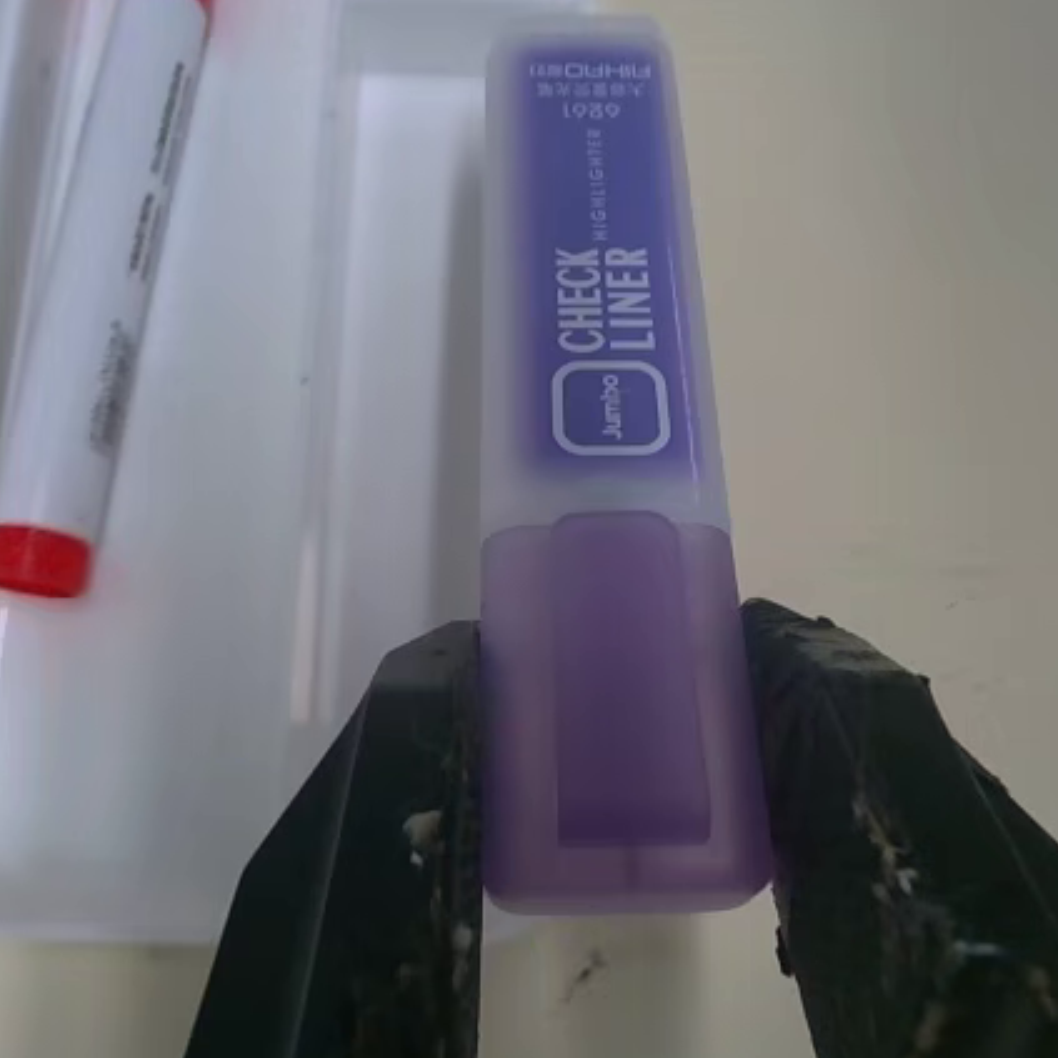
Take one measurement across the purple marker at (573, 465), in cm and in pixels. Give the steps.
Physical size ≈ 2.3 cm
Edges: (484, 467), (719, 462)
Apparent size = √((719 − 484)² + (467 − 462)²) = 235 px
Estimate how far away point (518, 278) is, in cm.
10.4
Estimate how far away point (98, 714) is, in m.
0.13
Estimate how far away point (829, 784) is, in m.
0.07
